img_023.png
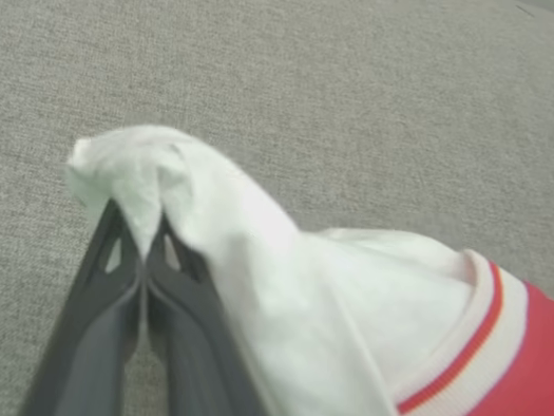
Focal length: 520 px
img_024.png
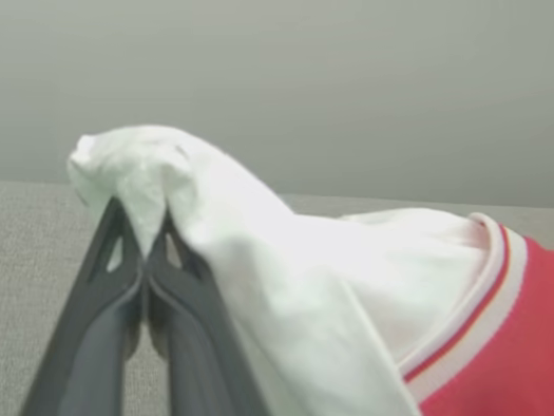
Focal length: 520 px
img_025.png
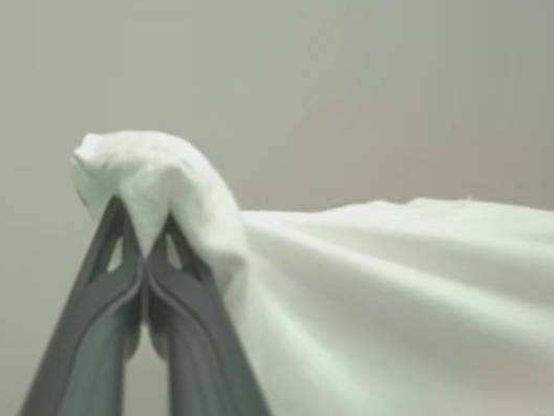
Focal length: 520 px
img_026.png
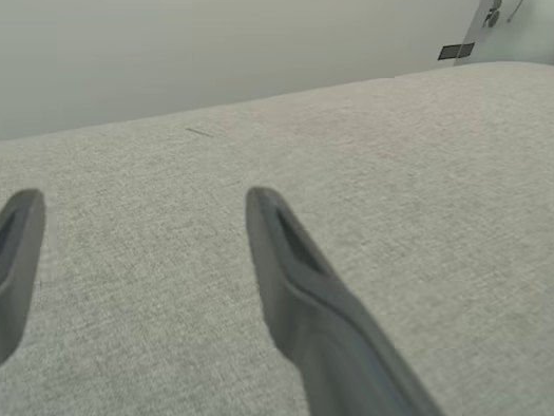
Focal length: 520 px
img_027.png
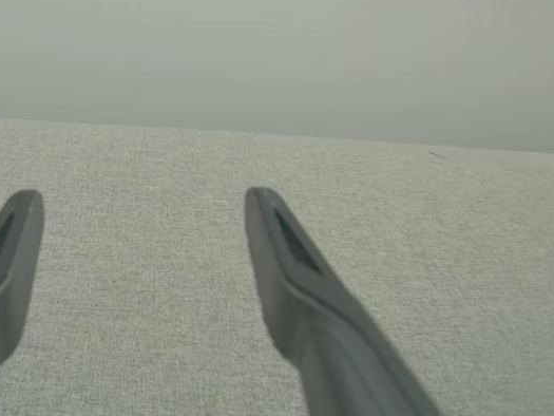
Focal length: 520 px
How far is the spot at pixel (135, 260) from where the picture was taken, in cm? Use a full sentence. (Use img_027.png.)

The scene depth at the spot at pixel (135, 260) is 30.2 cm.

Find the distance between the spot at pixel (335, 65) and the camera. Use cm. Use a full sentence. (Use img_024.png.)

The picture puts the spot at pixel (335, 65) at a depth of 60.8 cm.

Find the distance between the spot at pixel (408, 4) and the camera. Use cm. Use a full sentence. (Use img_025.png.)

The estimated depth of the spot at pixel (408, 4) from the camera is 32.1 cm.

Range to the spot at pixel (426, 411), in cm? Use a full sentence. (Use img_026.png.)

The distance from the camera to the spot at pixel (426, 411) is 7.4 cm.

